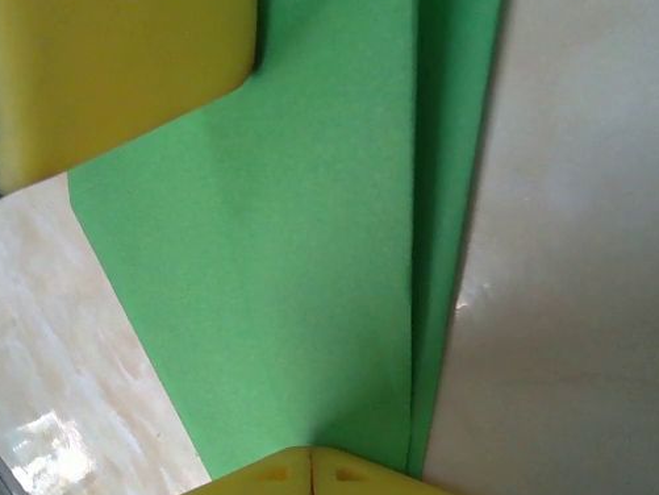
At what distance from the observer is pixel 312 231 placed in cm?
7.7

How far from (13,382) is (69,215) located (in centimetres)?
11.5

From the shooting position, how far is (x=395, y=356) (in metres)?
0.073

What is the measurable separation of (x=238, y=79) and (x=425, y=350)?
0.046m

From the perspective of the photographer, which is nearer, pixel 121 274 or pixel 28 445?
pixel 121 274

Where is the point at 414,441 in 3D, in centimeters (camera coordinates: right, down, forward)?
(1.3, 2.9, 7.5)

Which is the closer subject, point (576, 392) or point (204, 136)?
point (576, 392)

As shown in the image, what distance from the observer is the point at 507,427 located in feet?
0.218

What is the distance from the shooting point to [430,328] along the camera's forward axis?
69 millimetres

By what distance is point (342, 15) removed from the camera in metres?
0.065

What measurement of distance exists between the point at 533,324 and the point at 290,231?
0.122ft

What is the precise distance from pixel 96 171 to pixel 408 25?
0.269ft

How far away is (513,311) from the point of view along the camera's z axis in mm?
63

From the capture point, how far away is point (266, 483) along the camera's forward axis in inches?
2.92

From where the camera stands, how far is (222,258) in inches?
3.67

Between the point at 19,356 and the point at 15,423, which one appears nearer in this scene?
the point at 19,356

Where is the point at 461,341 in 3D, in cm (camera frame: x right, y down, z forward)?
(1.7, 1.2, 6.8)

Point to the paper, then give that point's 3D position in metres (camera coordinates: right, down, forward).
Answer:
(307, 221), at (-0.003, -0.004, 0.077)
